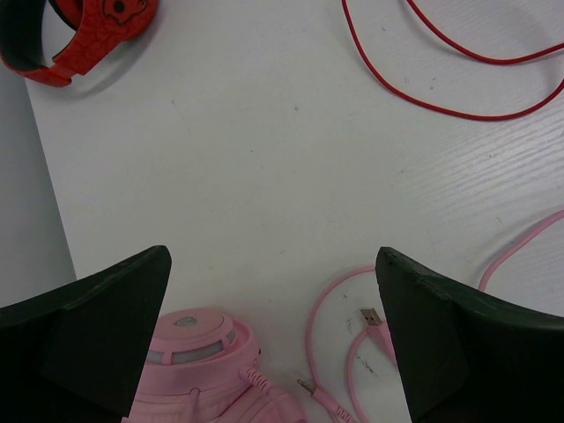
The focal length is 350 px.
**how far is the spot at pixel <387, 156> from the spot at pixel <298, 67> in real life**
Close to 0.104 m.

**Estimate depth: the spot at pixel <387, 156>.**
The camera is 0.251 m from the spot at pixel <387, 156>.

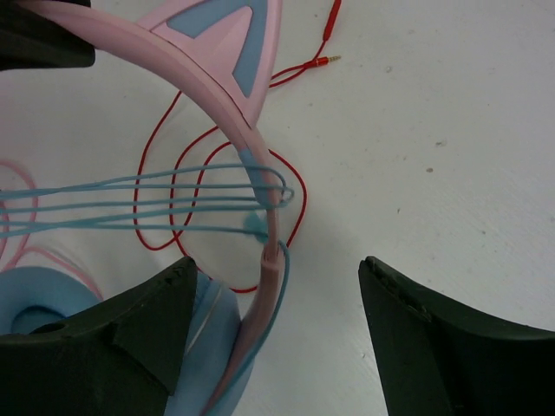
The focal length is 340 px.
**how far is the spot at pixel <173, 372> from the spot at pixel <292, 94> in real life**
Close to 0.289 m.

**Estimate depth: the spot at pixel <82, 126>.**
The camera is 0.372 m from the spot at pixel <82, 126>.

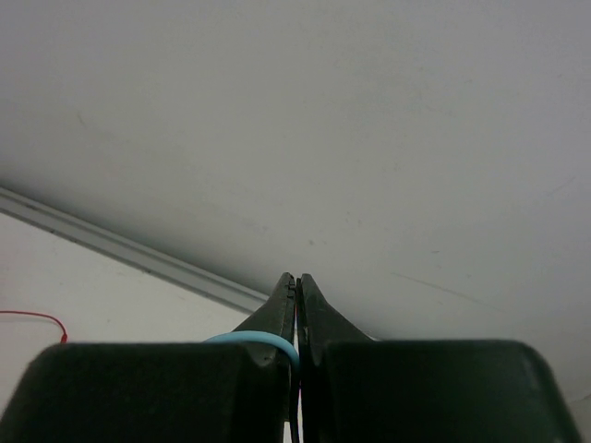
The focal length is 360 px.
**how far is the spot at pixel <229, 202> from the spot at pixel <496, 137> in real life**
Close to 0.365 m.

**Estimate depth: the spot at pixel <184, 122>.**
The camera is 0.481 m from the spot at pixel <184, 122>.

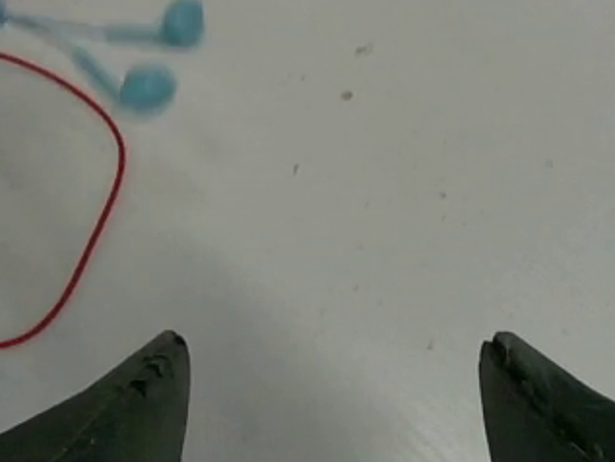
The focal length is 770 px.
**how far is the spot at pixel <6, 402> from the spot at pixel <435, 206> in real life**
Close to 0.217 m.

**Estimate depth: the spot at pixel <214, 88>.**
The camera is 0.388 m from the spot at pixel <214, 88>.

